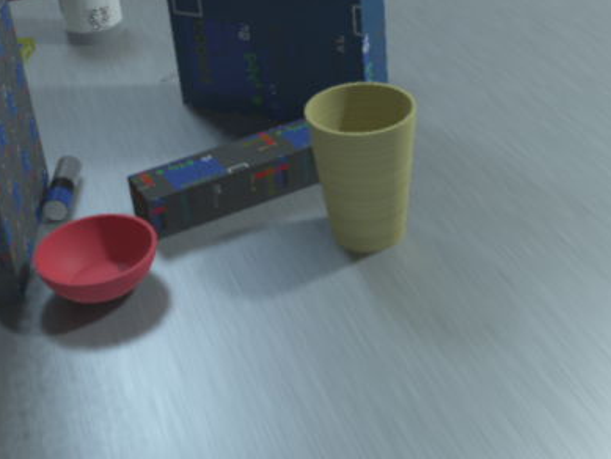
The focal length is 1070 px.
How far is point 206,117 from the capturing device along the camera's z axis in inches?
38.90

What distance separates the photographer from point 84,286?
0.731 metres

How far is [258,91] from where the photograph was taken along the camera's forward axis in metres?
0.962

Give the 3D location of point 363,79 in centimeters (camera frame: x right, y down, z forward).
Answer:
(5.0, -12.8, 90.4)

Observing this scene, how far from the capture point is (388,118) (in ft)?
2.588

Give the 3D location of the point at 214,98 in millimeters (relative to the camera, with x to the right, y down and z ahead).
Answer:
(-85, -122, 989)

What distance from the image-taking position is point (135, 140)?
3.154ft

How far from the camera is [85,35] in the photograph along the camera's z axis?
1143 millimetres

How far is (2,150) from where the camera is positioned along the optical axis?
2.481 feet

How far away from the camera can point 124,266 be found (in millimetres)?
793

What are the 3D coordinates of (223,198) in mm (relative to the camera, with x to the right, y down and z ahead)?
(-64, -24, 836)

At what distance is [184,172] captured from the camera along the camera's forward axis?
32.88 inches
